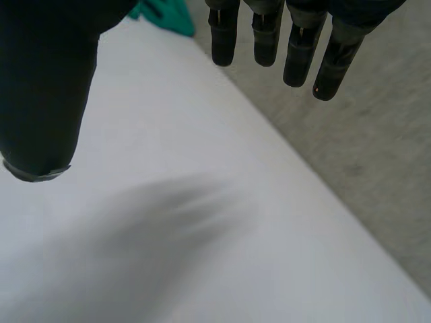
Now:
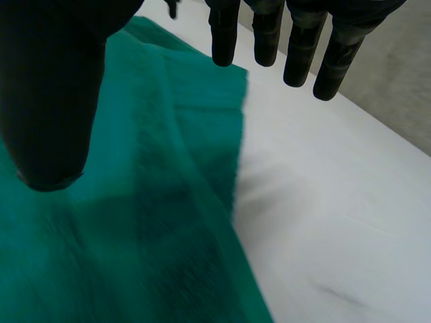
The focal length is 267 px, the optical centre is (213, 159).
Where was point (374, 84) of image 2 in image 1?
[292, 114]
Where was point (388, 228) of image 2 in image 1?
[256, 263]
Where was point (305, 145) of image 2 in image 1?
[199, 169]
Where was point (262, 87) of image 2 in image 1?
[177, 101]
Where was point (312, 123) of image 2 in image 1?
[218, 146]
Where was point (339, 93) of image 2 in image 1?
[262, 117]
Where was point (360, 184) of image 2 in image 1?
[245, 215]
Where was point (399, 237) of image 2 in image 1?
[263, 273]
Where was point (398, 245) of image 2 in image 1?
[259, 281]
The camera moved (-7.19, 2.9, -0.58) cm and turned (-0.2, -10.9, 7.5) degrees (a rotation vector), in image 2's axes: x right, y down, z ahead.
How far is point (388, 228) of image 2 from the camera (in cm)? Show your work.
In image 1: (256, 263)
Lens distortion: small
Corrected for the turn = (256, 263) rotated by (0.2, 10.9, -7.5) degrees = (324, 257)
Parallax in x = 324 - 388 = -64 px
Pixels from centre = 324 - 213 = 111 px
Depth = (focal length * move right - pixels from centre * move ahead) / parallax = (267 * (-7.19) - 111 * (-0.58)) / (-64) = (-1919.73 - (-64.38)) / (-64) = -1855.35 / (-64) = 29.0 cm
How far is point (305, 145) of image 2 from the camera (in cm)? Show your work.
In image 1: (199, 169)
Lens distortion: small
Corrected for the turn = (199, 169) rotated by (0.2, 10.9, -7.5) degrees = (251, 167)
Parallax in x = 251 - 305 = -54 px
Pixels from centre = 251 - 213 = 38 px
Depth = (focal length * move right - pixels from centre * move ahead) / parallax = (267 * (-7.19) - 38 * (-0.58)) / (-54) = (-1919.73 - (-22.04)) / (-54) = -1897.69 / (-54) = 35.1 cm
